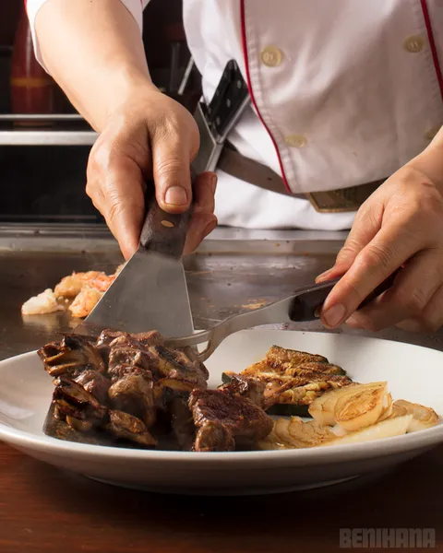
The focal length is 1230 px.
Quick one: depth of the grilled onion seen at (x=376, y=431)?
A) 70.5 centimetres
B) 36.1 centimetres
A
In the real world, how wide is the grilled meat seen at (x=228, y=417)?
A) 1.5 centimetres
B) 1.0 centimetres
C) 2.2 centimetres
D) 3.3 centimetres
D
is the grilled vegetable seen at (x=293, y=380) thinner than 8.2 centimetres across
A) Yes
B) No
A
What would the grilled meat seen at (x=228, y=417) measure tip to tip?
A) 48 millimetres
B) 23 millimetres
A
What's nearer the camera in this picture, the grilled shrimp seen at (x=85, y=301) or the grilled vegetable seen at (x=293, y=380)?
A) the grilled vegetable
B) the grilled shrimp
A
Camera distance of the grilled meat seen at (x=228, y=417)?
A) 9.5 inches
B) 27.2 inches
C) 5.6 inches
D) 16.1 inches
B
